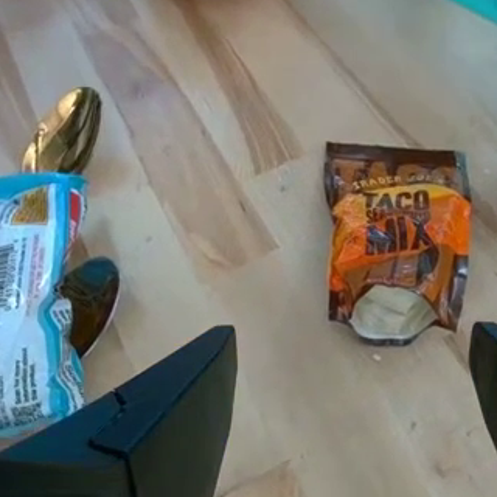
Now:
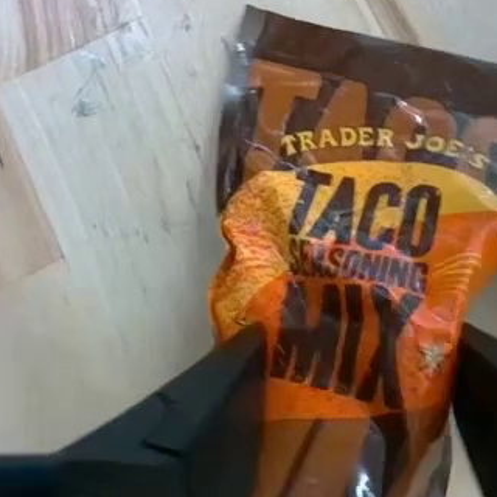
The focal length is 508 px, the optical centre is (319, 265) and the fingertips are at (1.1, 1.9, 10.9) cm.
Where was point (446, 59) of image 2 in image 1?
[417, 151]
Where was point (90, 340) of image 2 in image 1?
[293, 280]
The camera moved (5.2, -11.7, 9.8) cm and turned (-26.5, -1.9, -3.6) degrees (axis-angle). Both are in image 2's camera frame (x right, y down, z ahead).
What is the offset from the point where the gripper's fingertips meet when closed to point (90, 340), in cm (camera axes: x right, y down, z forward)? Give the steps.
Match in image 1: (293, 280)
Lens distortion: small
Corrected for the turn = (293, 280) rotated by (26.5, 1.9, 3.6) degrees = (315, 29)
Disparity in y = 29 - 340 = -311 px
Pixels from centre = 29 - 265 = -236 px
Depth = (focal length * move down - pixels from centre * move ahead) / disparity = (508 * (-11.7) - (-236) * 9.8) / (-311) = (-5943.6 - (-2312.8)) / (-311) = -3630.8 / (-311) = 11.7 cm
Right of the camera = (x - centre x) * depth / focal length = (90 - 319) * 11.7 / 508 = -5.3 cm
Down from the camera = (y - centre y) * depth / focal length = (340 - 265) * 11.7 / 508 = 1.7 cm
Offset = (right, down, depth) - fingertips = (-5.3, 1.7, 11.7) - (1.1, 1.9, 10.9) = (-6.4, -0.2, 0.8) cm
Between the fingers? no
